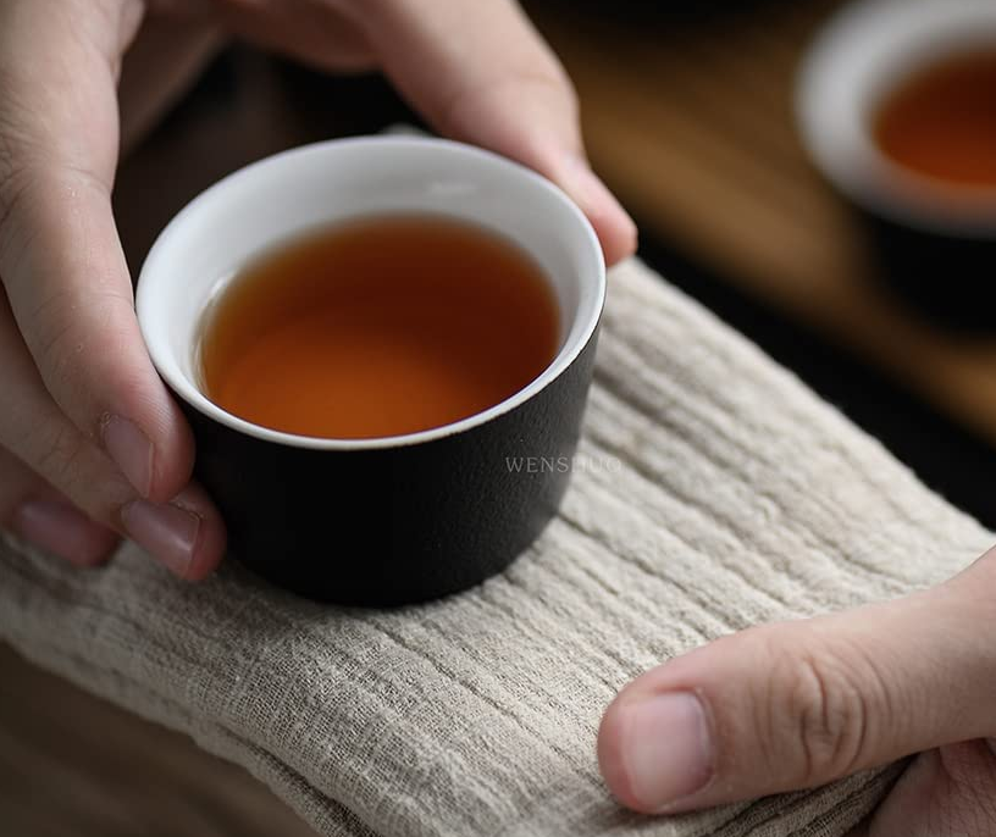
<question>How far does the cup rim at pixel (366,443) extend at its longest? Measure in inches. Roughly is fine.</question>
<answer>It measures roughly 3 in.</answer>
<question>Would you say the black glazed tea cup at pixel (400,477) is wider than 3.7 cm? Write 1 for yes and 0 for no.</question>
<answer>1</answer>
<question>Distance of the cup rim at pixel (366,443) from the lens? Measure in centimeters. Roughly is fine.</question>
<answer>It's 28 cm away.</answer>
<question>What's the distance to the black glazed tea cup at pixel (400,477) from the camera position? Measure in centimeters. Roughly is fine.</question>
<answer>That's 28 cm.</answer>
